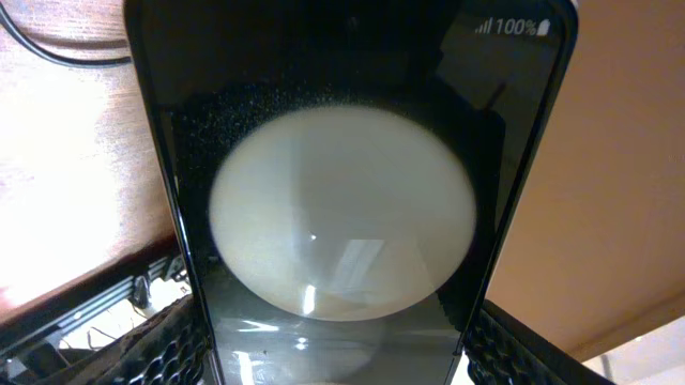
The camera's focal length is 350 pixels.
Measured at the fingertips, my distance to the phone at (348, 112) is 2 inches.
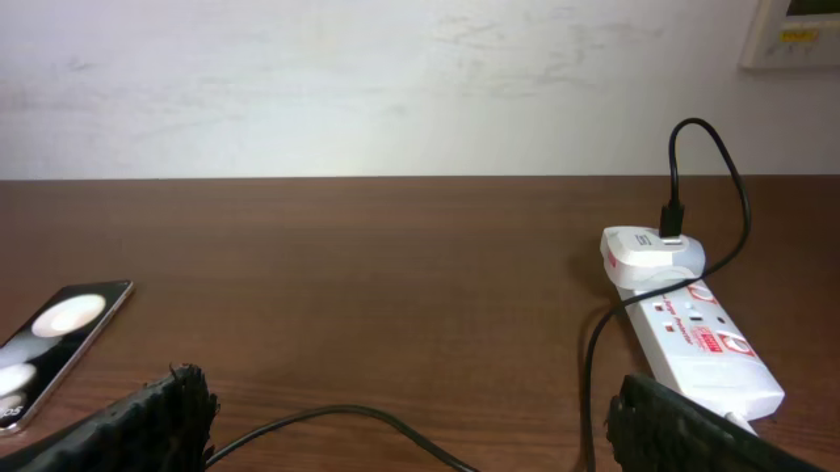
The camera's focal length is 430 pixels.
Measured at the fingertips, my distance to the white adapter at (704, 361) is 11 inches.
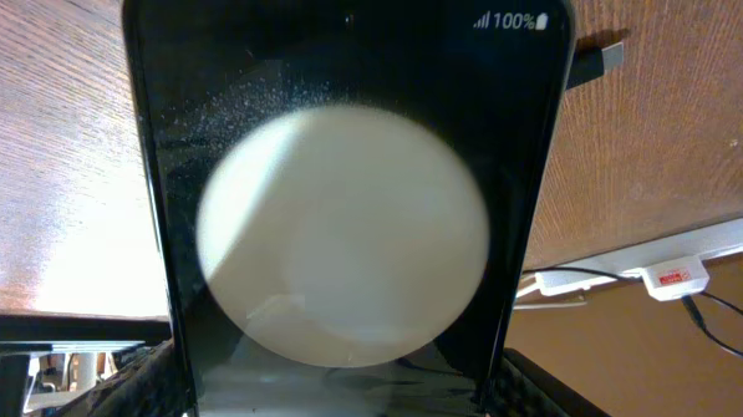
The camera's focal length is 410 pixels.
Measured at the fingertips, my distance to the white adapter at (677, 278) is 18 inches.
